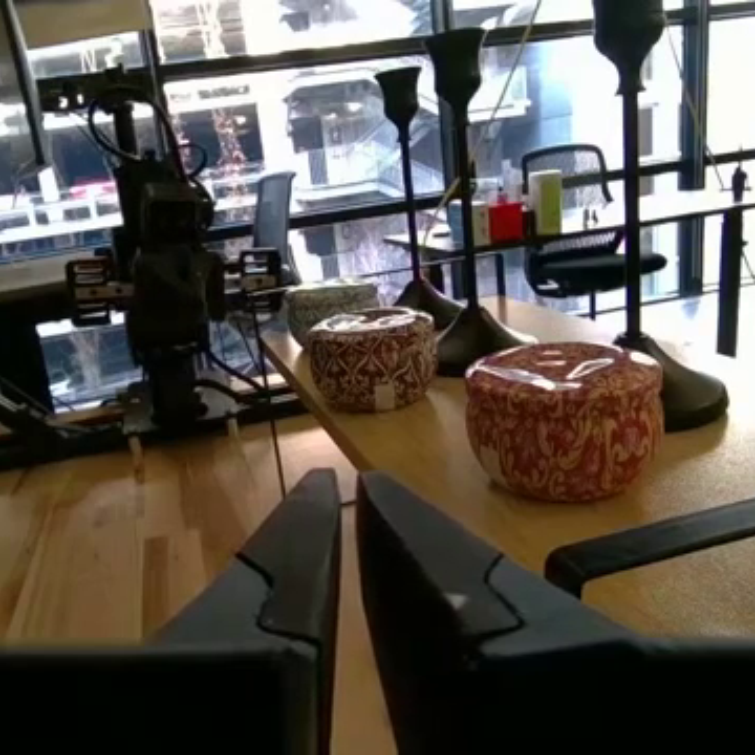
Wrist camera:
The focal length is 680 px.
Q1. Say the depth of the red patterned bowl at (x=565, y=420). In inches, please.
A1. Around 8.3 in

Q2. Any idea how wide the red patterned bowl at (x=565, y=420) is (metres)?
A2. Around 0.062 m

